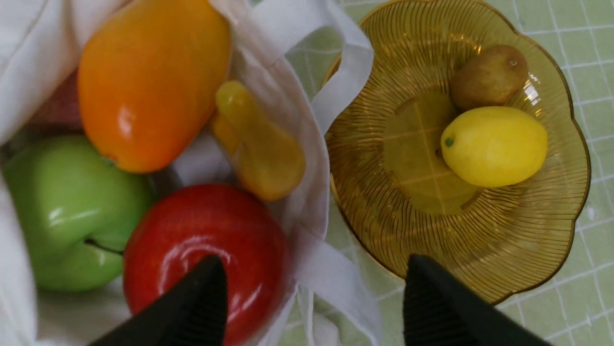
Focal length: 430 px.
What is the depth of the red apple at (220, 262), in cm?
19.4
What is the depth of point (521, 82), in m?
0.342
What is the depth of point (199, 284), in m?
0.095
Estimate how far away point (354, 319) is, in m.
0.224
